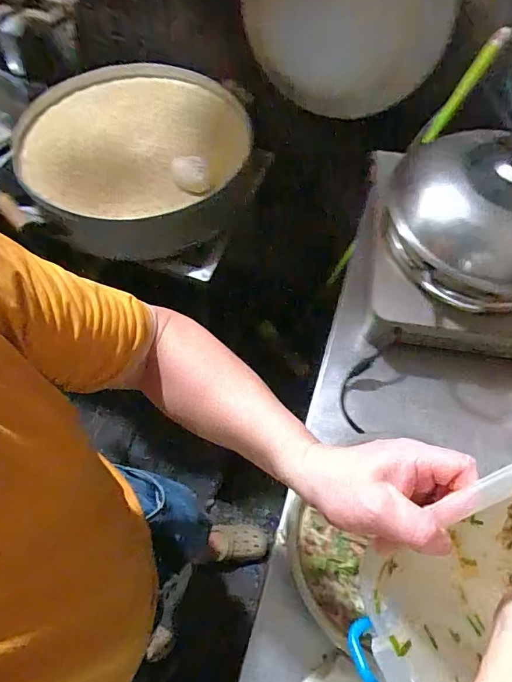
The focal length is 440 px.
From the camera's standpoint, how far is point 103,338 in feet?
1.203

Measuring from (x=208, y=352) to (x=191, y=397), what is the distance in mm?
46

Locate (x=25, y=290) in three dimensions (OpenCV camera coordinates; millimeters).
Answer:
(-161, -36, 309)

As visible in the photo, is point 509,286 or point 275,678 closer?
point 275,678

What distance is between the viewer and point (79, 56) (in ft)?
3.563

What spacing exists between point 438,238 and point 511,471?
0.522 meters

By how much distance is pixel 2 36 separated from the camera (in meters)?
0.996

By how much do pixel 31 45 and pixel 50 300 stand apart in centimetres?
103.2

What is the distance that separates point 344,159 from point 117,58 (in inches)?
23.75

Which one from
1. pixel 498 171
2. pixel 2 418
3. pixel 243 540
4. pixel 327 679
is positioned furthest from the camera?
pixel 243 540

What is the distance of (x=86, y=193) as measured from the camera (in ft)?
3.075

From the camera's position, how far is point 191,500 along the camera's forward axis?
819 mm

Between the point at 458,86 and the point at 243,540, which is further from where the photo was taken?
the point at 243,540

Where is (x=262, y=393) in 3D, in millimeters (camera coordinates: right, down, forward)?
(6, 46, 386)

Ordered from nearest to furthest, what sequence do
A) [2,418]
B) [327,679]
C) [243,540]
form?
[2,418] → [327,679] → [243,540]

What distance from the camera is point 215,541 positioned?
1.296 m

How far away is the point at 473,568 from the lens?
409mm

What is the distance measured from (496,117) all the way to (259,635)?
113.7 centimetres

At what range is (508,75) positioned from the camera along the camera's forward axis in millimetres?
893

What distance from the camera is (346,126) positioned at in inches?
42.38

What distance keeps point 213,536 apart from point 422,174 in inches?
43.40

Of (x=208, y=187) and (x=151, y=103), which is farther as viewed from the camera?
(x=151, y=103)

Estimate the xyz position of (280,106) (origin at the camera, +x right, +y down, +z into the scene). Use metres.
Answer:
(0.059, -0.568, 1.074)
